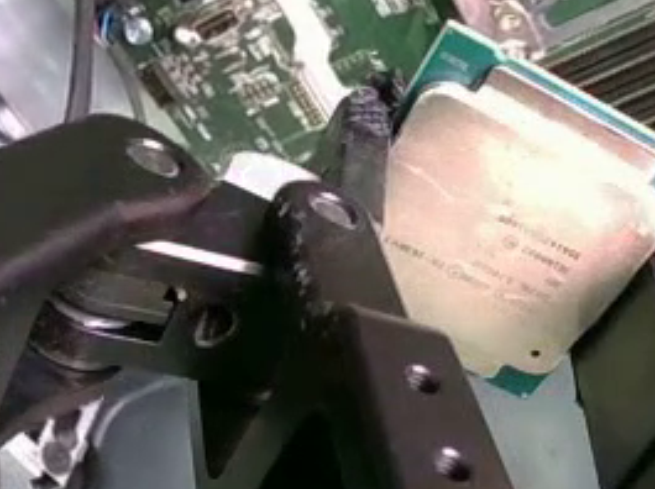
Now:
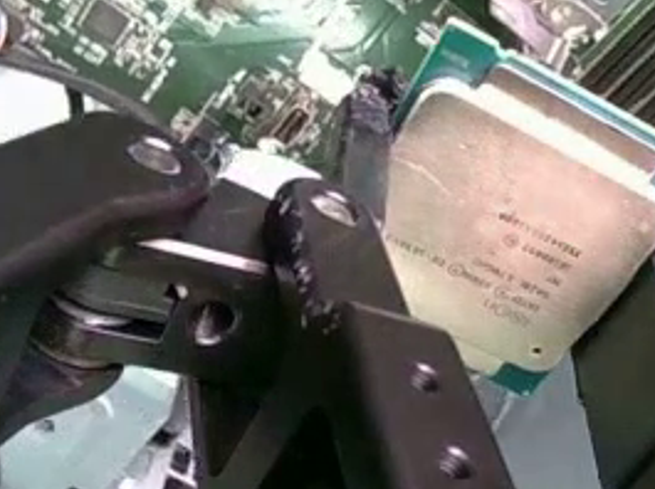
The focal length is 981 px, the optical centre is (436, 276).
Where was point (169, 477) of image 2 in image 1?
out of view
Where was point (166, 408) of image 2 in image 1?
out of view
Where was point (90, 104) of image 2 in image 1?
out of view
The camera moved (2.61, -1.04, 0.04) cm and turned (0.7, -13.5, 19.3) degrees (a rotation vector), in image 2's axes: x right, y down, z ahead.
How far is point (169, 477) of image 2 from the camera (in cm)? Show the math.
In image 1: out of view, so can't triangulate
Depth: about 30.0 cm
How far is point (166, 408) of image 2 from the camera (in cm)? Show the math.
In image 1: out of view, so can't triangulate
Depth: about 25.5 cm
